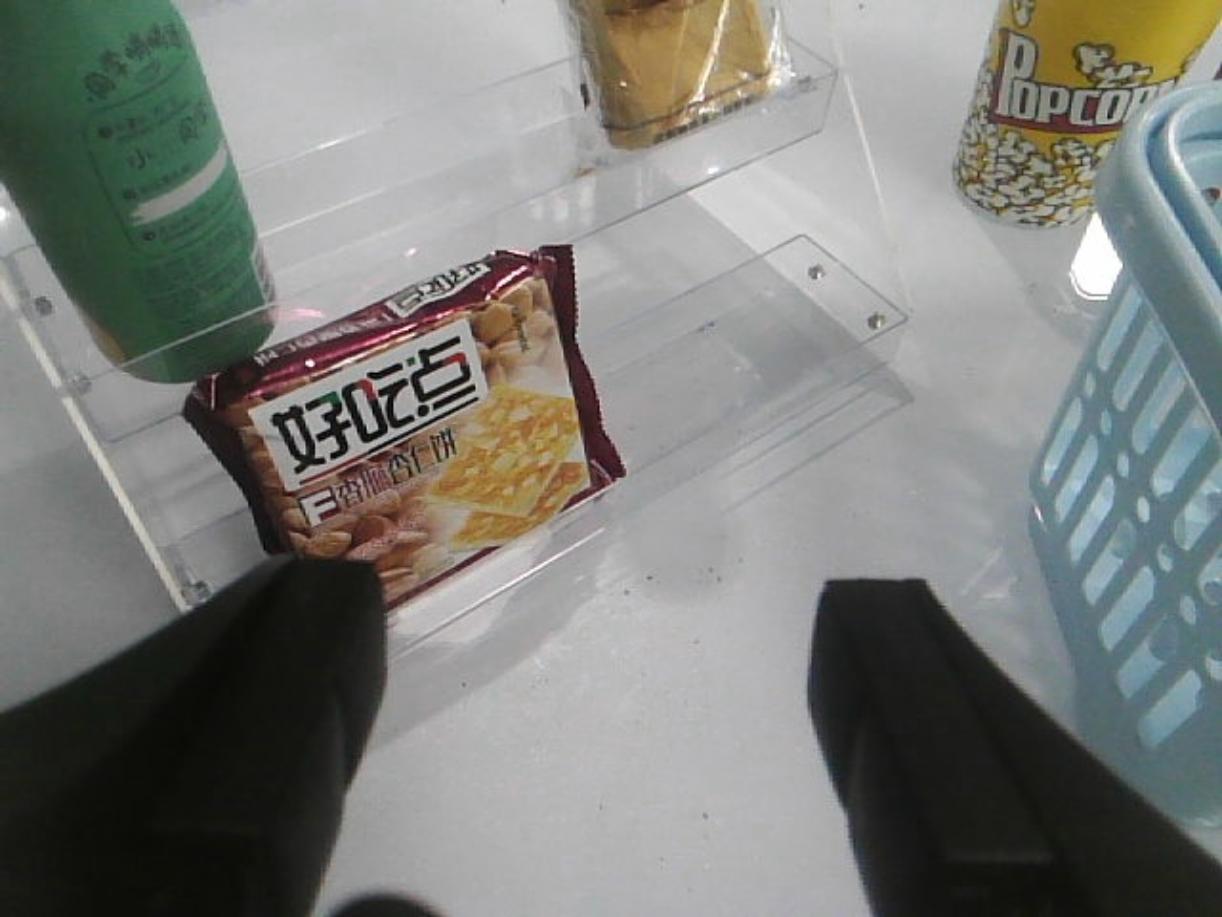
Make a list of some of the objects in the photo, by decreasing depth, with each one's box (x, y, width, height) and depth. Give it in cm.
- clear acrylic shelf: [0, 42, 905, 609]; 50.0 cm
- yellow popcorn container: [953, 0, 269, 227]; 48.7 cm
- brown snack package: [569, 0, 206, 149]; 39.6 cm
- brown snack package: [183, 246, 441, 360]; 34.5 cm
- blue plastic basket: [1031, 84, 191, 739]; 33.8 cm
- green can: [0, 0, 273, 382]; 26.9 cm

